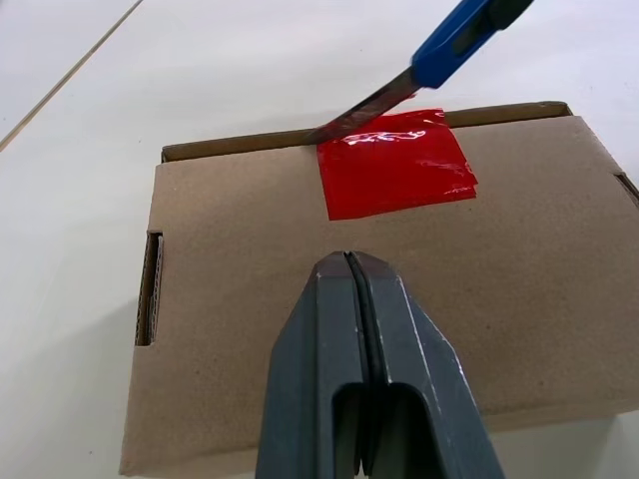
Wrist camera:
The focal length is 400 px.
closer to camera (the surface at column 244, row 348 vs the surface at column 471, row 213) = The surface at column 244, row 348.
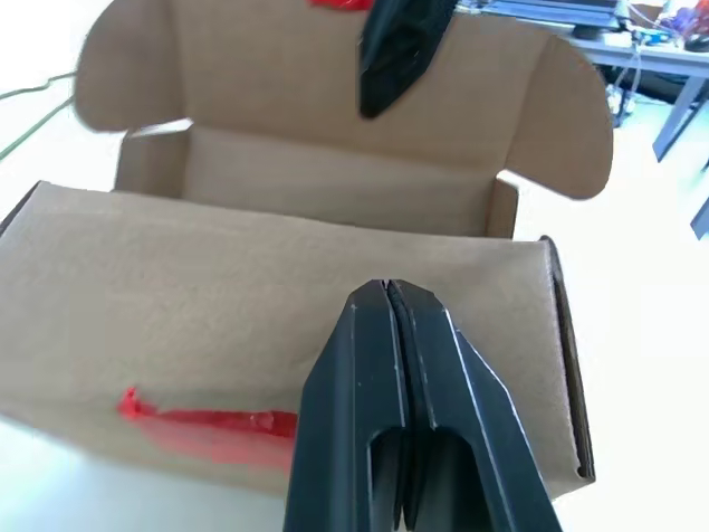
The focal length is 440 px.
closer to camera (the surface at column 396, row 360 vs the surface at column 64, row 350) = The surface at column 396, row 360.
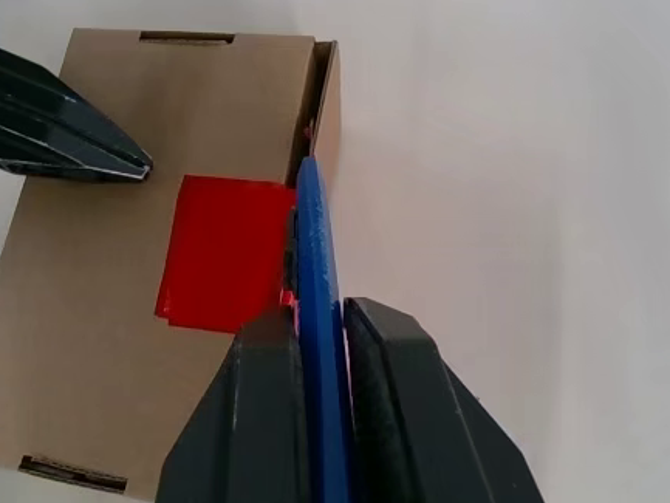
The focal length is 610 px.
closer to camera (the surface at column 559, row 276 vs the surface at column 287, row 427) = The surface at column 287, row 427.
